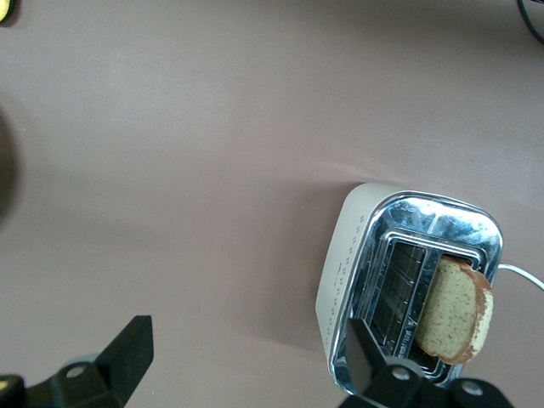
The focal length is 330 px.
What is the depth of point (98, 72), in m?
0.509
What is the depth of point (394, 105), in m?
0.507
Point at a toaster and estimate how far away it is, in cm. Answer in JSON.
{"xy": [393, 233], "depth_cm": 34.9}
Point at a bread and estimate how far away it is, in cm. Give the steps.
Location: (457, 310)
Edge pixels: (442, 359), (471, 270)
Size in the image = √((471 − 442)² + (359 − 270)²) = 94 px
Actual size ≈ 10.1 cm
Depth = focal length × actual size ÷ size in the image = 330 × 10.1 ÷ 94 = 35.5 cm
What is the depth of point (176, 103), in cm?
51.3
